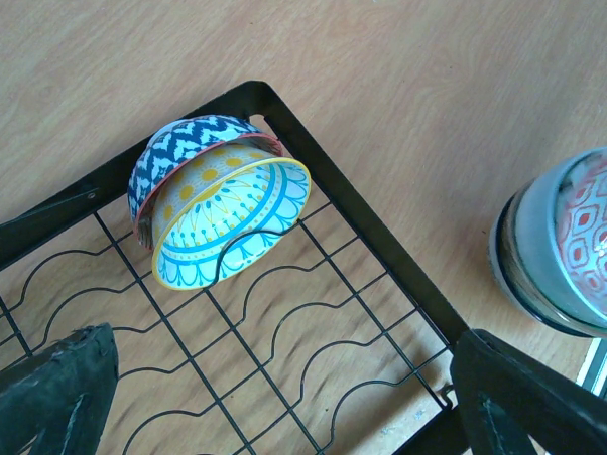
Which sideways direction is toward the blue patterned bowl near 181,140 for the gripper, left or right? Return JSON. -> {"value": "left"}
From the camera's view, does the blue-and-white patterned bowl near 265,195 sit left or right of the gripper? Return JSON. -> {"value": "left"}
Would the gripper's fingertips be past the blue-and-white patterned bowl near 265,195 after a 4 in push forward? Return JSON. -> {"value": false}
